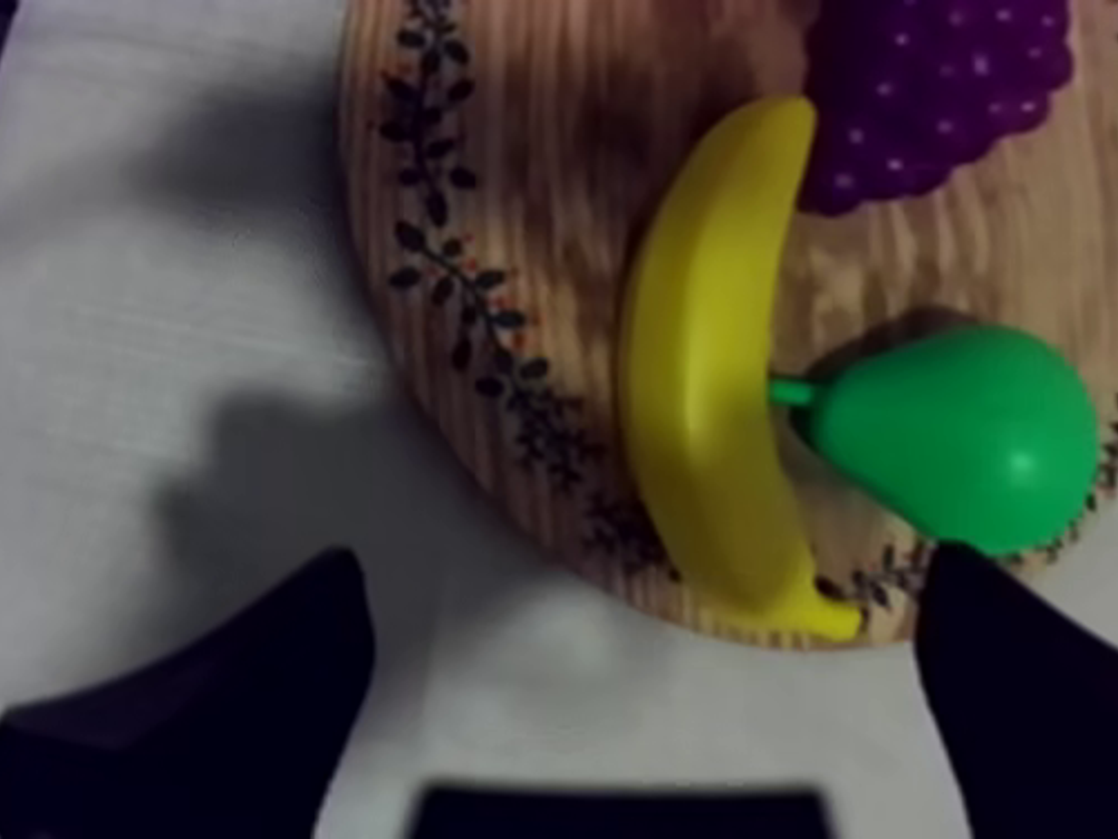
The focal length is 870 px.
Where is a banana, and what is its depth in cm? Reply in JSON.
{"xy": [697, 333], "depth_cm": 18.7}
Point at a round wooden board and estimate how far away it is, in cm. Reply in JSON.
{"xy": [532, 105], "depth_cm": 20.3}
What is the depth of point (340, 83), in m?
0.181
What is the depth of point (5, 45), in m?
0.156
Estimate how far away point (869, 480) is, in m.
0.220
